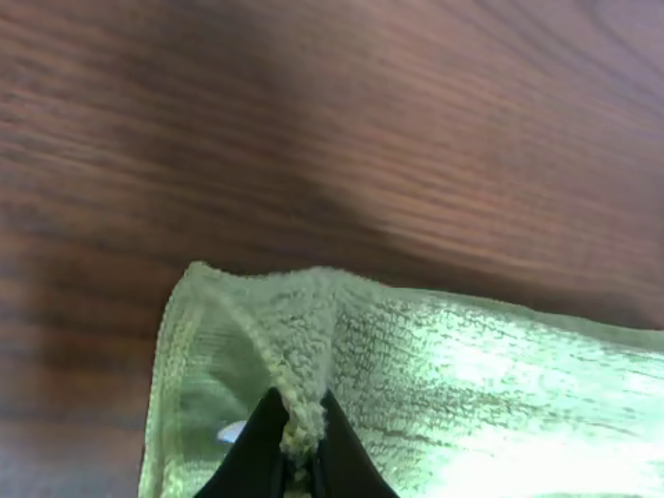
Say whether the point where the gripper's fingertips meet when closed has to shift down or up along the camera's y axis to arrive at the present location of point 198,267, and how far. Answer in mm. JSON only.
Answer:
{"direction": "up", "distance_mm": 28}

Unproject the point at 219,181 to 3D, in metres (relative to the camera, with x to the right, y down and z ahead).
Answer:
(-0.037, -0.022, 0.144)

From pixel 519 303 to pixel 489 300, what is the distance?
0.024 m

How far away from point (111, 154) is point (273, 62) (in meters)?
0.066

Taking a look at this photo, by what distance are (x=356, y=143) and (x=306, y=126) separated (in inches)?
0.87

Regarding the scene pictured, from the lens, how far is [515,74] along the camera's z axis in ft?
0.756

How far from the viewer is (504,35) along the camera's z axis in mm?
229

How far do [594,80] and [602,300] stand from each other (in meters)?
0.125

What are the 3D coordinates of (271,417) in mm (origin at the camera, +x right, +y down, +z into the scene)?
(-11, 29, 76)

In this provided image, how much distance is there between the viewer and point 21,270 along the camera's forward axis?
4.41 inches

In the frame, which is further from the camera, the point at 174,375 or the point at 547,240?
the point at 547,240

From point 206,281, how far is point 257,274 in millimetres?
19

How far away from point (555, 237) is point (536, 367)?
0.234 feet

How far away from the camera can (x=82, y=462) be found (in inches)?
4.57

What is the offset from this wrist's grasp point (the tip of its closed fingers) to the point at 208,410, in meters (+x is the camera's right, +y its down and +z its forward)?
(-0.028, 0.014, 0.035)

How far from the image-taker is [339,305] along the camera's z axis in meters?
0.162

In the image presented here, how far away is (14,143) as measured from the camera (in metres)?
0.113

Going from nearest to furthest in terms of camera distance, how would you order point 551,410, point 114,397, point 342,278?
point 114,397, point 342,278, point 551,410

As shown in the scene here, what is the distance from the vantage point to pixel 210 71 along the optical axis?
0.476 ft

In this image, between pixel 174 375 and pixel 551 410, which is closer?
pixel 174 375

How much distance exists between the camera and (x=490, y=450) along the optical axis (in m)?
0.190

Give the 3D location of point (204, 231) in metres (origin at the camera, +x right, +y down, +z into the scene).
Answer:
(-0.041, -0.005, 0.139)

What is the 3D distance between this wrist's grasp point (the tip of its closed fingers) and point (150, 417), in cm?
5.5

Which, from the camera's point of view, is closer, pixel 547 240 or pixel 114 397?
pixel 114 397

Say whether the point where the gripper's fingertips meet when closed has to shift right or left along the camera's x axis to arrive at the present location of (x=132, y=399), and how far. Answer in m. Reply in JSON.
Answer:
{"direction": "left", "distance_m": 0.048}

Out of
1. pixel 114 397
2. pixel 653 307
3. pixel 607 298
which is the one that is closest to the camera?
pixel 114 397

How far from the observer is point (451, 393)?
18.1cm
